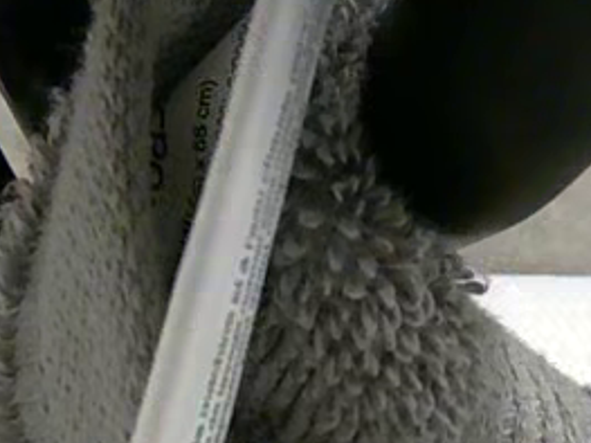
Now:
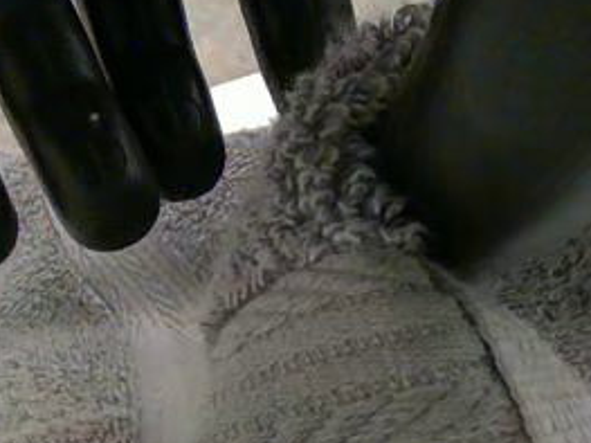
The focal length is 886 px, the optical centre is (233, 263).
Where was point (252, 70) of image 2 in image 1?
hidden
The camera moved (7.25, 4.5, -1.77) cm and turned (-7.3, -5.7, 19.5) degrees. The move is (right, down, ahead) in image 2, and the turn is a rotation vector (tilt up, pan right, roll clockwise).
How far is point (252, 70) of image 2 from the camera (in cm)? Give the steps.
Match in image 1: hidden, so can't triangulate
Estimated depth ≈ 70.2 cm
